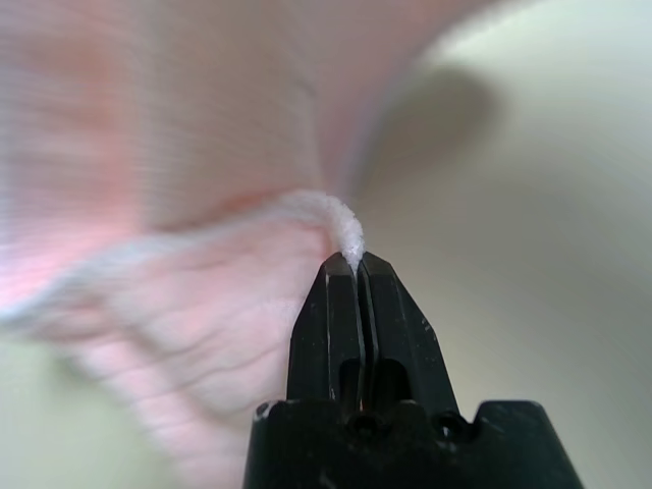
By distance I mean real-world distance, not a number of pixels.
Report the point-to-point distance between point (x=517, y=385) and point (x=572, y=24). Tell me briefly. Around 0.148 m, point to point.
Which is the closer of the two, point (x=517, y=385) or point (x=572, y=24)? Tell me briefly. Point (x=517, y=385), by the look of it.
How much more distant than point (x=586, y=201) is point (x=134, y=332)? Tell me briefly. Looks like 0.030 m.
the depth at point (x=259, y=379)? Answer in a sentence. The camera is 0.160 m from point (x=259, y=379).
